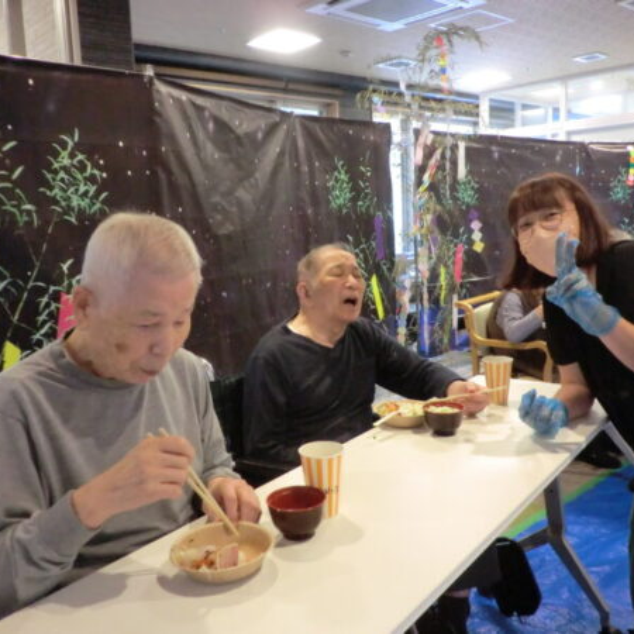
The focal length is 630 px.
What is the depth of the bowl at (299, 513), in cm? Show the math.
Edges: (266, 504), (324, 504)
Physical span ≈ 10.1 cm
Span in pixels = 324 − 266 = 58 px
Distance = focal length × physical span ÷ span in pixels = 630 × 10.1 ÷ 58 = 109.7 cm
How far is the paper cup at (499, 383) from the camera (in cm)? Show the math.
Edges: (496, 355), (496, 405)
Physical span ≈ 14.0 cm
Span in pixels = 405 − 355 = 50 px
Distance = focal length × physical span ÷ span in pixels = 630 × 14.0 ÷ 50 = 176.4 cm
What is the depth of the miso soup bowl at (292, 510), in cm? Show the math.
Edges: (266, 505), (324, 505)
Physical span ≈ 10.0 cm
Span in pixels = 324 − 266 = 58 px
Distance = focal length × physical span ÷ span in pixels = 630 × 10.0 ÷ 58 = 108.6 cm
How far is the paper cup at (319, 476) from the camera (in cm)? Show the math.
Edges: (324, 440), (324, 518)
Physical span ≈ 14.5 cm
Span in pixels = 518 − 440 = 78 px
Distance = focal length × physical span ÷ span in pixels = 630 × 14.5 ÷ 78 = 117.1 cm
